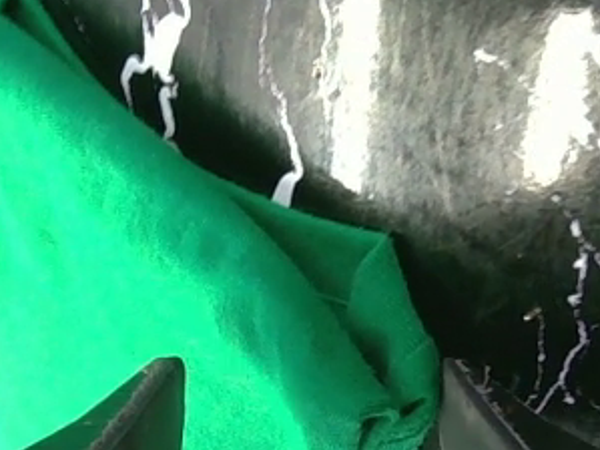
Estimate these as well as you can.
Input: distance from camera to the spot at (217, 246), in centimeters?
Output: ~15.8 centimeters.
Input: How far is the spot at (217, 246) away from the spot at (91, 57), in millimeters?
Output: ~78 millimeters.
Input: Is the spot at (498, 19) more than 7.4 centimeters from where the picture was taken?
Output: Yes.
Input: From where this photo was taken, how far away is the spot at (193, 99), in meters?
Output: ~0.182 meters.
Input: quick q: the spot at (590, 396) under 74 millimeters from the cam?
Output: No.
